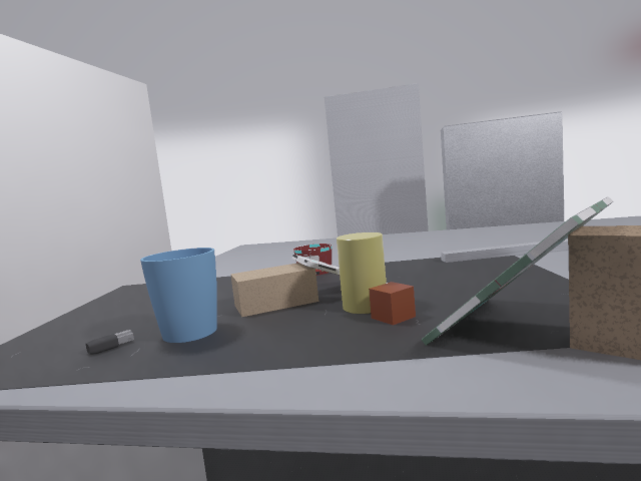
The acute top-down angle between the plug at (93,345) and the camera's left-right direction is 44 deg.
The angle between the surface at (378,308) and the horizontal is 90 deg.
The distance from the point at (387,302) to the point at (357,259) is 5.6 cm.
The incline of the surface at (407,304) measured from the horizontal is 90 deg.
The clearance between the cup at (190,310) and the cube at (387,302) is 15.3 cm.
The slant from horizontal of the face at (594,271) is 90 deg.
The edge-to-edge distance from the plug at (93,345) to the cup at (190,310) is 2.5 cm.
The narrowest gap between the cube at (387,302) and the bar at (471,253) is 23.1 cm.
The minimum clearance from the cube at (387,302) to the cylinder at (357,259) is 0.9 cm.
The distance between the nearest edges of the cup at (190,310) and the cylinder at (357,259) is 12.6 cm.
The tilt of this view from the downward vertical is 82 deg.
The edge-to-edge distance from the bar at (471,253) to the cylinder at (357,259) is 20.3 cm.
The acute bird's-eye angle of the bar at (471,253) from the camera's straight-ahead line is 89 deg.
